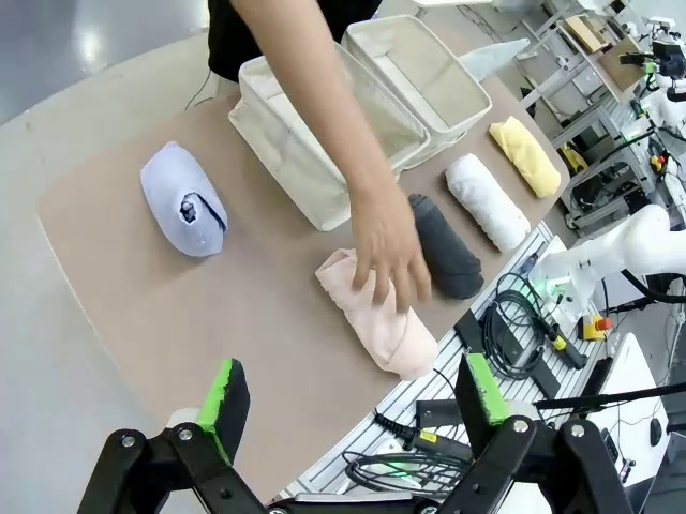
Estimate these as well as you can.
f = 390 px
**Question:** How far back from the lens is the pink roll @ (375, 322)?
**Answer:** roughly 59.1 centimeters

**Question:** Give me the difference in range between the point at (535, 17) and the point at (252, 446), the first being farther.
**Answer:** roughly 303.6 centimeters

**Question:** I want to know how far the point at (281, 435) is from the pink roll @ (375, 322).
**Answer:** roughly 22.2 centimeters

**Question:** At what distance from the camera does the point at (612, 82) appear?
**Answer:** roughly 147.4 centimeters

